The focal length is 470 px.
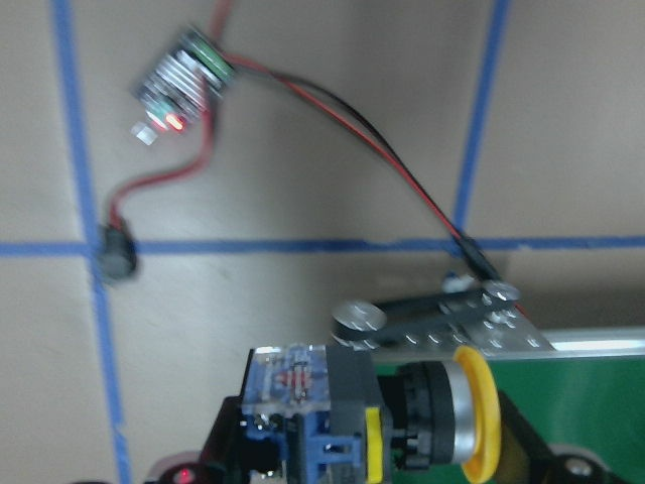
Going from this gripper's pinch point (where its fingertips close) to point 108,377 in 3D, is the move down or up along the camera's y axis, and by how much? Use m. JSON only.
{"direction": "down", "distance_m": 0.039}

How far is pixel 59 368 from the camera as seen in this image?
32.9 cm

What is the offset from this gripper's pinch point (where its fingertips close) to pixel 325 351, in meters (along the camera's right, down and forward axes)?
(-0.013, -0.020, 0.004)

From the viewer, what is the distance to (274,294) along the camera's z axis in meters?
0.327

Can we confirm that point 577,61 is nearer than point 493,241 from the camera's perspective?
Yes

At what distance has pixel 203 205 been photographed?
296 millimetres

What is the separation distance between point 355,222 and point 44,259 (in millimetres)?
201

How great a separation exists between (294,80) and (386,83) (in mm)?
55

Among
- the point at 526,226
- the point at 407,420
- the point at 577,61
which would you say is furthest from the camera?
the point at 526,226

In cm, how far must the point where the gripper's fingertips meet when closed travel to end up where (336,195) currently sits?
16.9

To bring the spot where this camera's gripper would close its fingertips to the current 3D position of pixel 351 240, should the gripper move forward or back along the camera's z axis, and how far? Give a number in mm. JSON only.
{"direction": "forward", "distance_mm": 157}

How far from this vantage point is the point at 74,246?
296 mm

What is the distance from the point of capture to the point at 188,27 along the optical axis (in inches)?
10.05

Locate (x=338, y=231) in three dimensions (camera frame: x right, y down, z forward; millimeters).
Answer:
(9, -8, 314)

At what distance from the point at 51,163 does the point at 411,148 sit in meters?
0.218

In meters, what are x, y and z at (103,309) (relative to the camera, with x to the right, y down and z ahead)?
(-0.150, 0.044, 0.315)

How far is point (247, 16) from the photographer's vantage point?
25.7 cm

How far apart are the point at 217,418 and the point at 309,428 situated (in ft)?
0.089

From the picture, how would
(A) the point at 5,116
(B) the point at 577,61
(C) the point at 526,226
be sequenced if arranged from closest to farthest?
(A) the point at 5,116 < (B) the point at 577,61 < (C) the point at 526,226

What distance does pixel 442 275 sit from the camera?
33.6 centimetres

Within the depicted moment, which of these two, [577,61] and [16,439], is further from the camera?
[16,439]

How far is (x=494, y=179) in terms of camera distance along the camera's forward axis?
0.314 m

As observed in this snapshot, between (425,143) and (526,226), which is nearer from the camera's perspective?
(425,143)

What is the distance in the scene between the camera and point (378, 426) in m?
0.134

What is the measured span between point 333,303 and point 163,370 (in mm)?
133

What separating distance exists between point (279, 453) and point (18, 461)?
33.3 cm

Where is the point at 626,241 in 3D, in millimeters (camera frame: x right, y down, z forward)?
(223, -2, 345)
